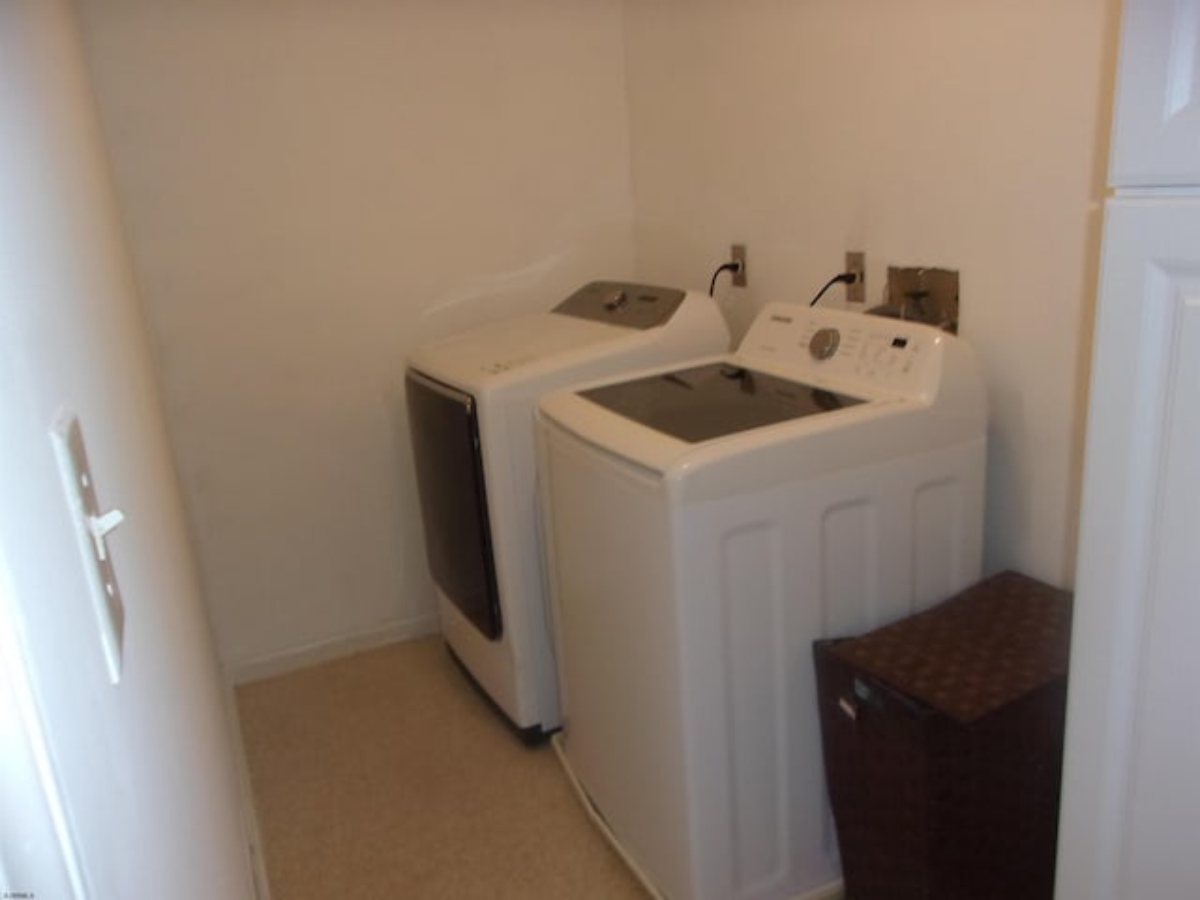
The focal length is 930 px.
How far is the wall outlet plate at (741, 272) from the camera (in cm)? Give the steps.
Edge pixels: (738, 243), (739, 287)
Actual size: about 11.4 cm
Size in the image = sqrt((739 - 738)^2 + (287 - 243)^2) = 44 px
Distance from the camera = focal length * actual size / size in the image = 930 * 11.4 / 44 = 241.0 cm
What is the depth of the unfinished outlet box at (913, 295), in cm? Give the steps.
Edge pixels: (867, 311), (959, 310)
Actual size: about 17.8 cm
Size in the image = sqrt((959 - 867)^2 + (311 - 310)^2) = 92 px
Distance from the camera = focal length * actual size / size in the image = 930 * 17.8 / 92 = 179.9 cm
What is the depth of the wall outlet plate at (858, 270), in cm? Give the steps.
Edge pixels: (854, 250), (854, 303)
Actual size: about 11.3 cm
Size in the image = 303 - 250 = 53 px
Distance from the camera = focal length * actual size / size in the image = 930 * 11.3 / 53 = 198.3 cm
